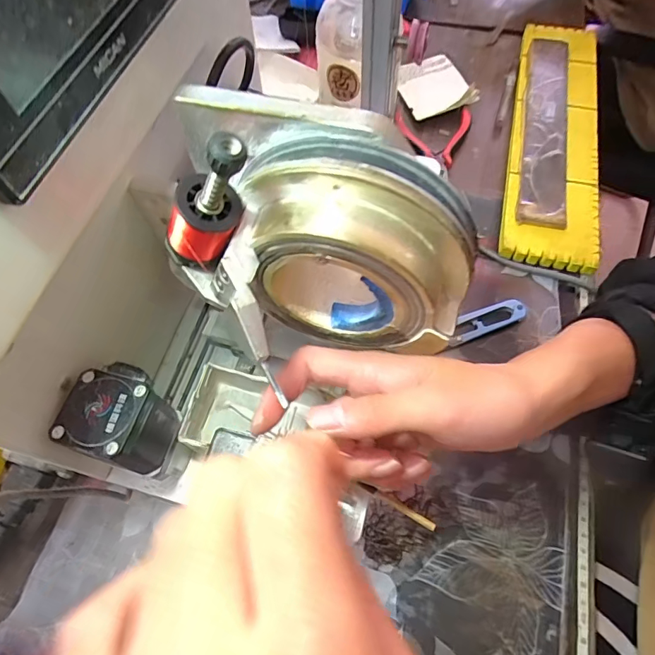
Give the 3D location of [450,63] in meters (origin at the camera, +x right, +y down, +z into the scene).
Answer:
(0.135, -0.290, 0.491)

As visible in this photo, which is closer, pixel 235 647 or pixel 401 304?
pixel 235 647

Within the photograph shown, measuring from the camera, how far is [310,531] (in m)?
0.092

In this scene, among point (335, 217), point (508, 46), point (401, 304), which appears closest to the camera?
point (335, 217)

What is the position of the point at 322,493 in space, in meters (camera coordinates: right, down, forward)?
(-0.001, 0.036, 0.098)

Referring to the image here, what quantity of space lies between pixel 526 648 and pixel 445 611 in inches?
1.98

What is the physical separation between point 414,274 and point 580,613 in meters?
0.252

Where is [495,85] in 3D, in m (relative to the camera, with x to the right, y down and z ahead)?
(0.189, -0.273, 0.504)

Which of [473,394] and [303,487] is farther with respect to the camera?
[473,394]

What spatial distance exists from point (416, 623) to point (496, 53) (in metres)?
0.575

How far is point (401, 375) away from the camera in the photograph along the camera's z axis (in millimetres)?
216

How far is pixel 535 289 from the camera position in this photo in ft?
1.259

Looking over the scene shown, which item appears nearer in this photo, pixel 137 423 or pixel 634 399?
pixel 137 423

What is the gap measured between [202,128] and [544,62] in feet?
1.488

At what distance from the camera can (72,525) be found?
0.309 metres

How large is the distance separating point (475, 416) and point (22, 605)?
0.311 meters

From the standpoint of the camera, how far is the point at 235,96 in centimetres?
18.8

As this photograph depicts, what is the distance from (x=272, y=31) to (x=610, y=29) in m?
0.418

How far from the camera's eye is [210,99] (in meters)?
0.187

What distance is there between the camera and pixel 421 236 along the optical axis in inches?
7.40

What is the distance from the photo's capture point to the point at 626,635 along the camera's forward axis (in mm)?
344

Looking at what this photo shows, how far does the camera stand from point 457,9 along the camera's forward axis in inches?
21.25

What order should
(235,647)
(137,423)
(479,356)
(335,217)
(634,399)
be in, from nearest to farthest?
(235,647), (335,217), (137,423), (634,399), (479,356)
